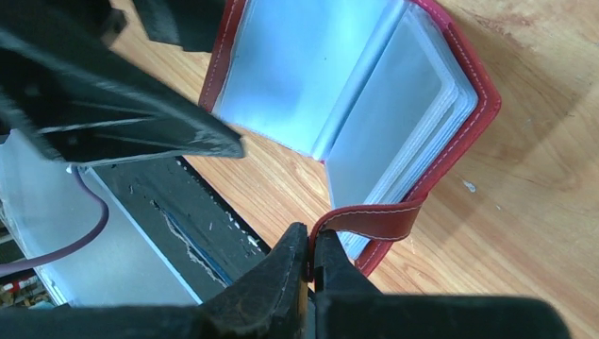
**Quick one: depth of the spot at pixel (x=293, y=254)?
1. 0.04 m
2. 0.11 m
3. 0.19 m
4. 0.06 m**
2.

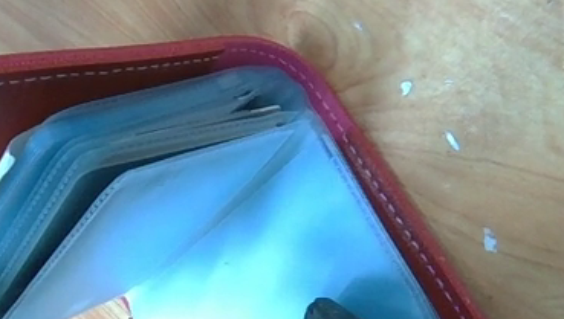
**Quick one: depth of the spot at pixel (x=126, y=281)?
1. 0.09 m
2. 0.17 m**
2.

